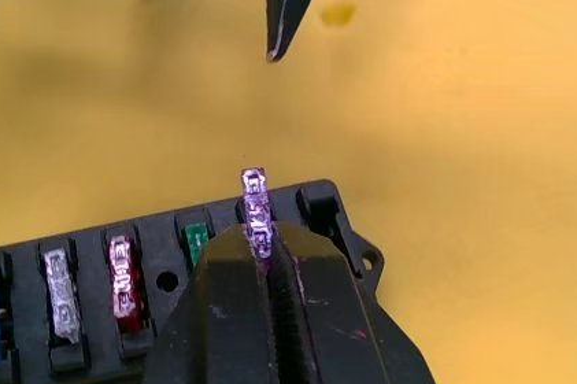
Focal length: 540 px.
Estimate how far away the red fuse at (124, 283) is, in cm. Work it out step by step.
Actual size ≈ 2.3 cm
Edge pixels: (121, 236), (128, 331)
Size in the image = √((128 - 121)² + (331 - 236)²) = 95 px
Distance = focal length × actual size / size in the image = 540 × 2.3 / 95 = 13.1 cm
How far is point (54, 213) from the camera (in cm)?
15.2
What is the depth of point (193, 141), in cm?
16.2
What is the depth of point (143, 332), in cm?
12.0
